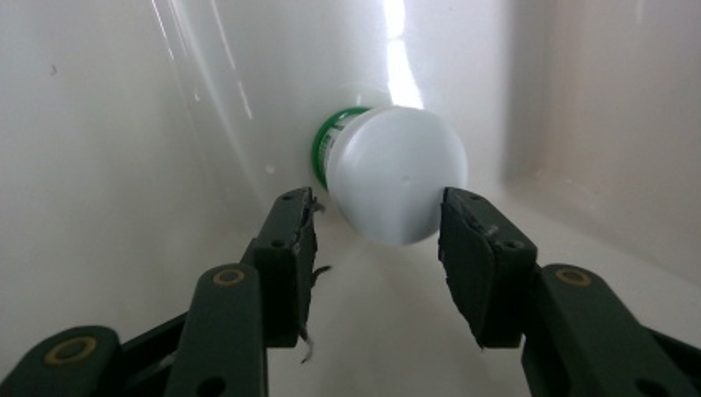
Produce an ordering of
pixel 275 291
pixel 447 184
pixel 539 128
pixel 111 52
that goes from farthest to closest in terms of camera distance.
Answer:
pixel 539 128 > pixel 111 52 > pixel 447 184 > pixel 275 291

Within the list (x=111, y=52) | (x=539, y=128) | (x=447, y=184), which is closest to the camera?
(x=447, y=184)

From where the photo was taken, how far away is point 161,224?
160 millimetres

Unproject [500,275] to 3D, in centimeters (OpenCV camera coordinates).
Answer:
(3.1, 1.6, 7.3)

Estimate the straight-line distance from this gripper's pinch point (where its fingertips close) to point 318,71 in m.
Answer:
0.07

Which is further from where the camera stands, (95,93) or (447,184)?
(95,93)

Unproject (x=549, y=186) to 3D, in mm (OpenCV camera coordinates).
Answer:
(91, -5, 163)

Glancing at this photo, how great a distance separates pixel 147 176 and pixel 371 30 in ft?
0.36

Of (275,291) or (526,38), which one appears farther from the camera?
(526,38)

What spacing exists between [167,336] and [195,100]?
10.2 cm

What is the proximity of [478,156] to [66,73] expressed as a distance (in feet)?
0.55

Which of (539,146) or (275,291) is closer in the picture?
(275,291)

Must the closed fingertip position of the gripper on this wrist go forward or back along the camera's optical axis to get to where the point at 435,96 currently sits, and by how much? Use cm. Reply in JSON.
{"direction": "forward", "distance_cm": 3.7}

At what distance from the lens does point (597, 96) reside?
14.3 centimetres

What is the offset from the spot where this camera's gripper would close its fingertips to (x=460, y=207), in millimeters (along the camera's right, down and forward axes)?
(20, -4, -20)

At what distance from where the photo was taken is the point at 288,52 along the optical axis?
138mm

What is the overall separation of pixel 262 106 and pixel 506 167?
4.39 inches

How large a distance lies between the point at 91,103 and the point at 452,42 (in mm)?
142

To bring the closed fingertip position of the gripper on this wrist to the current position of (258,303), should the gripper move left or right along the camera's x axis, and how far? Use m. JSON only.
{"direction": "left", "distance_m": 0.025}

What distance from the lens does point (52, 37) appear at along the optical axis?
12.7cm

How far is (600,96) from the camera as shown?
0.465ft

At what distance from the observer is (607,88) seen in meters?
0.14

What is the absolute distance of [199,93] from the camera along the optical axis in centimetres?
14.1

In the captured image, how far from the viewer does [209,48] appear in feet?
0.44

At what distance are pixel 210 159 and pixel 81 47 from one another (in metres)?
0.06

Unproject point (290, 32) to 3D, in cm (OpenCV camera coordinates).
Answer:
(-2.3, -6.3, 13.5)

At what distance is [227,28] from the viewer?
0.436ft
